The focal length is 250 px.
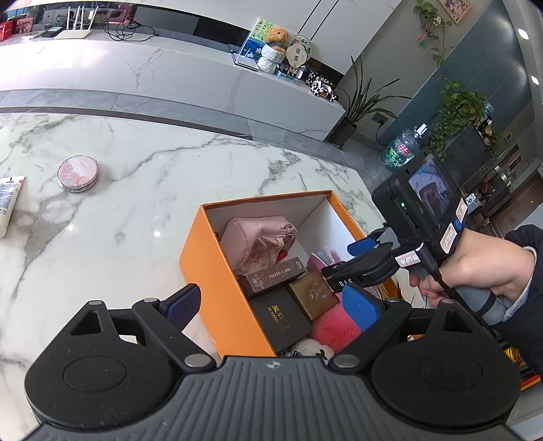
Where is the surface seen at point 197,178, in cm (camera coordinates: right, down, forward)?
(-12.6, -8.0, 40.7)

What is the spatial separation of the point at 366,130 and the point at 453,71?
1.070 meters

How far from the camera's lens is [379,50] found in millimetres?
1359

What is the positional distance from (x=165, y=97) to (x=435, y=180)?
4.528 ft

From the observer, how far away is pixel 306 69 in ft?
4.679

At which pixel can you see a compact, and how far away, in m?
(77,173), 0.278 m

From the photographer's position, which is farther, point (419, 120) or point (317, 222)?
point (419, 120)

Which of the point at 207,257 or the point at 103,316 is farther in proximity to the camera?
the point at 207,257

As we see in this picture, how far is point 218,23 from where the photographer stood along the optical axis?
109.6 cm

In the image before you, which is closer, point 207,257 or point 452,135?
point 207,257

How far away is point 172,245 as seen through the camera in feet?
1.036

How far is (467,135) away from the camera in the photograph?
6.200ft

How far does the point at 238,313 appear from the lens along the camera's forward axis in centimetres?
20.3

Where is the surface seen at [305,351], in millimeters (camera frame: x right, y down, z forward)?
(38, 147, 272)

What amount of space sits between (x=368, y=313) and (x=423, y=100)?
94.26 inches

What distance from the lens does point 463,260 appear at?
18.2 cm

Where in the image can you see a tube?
[8,204]

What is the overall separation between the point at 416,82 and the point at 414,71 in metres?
0.119

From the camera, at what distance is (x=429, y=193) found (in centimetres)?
18.3
